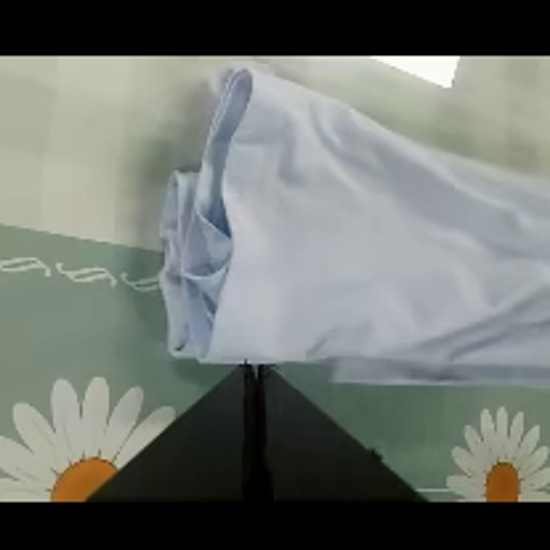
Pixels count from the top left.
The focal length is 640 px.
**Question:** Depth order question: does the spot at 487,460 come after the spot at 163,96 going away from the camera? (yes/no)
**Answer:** yes

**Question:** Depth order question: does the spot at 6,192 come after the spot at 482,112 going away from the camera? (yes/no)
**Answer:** no

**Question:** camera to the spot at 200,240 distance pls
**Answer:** ~350 mm

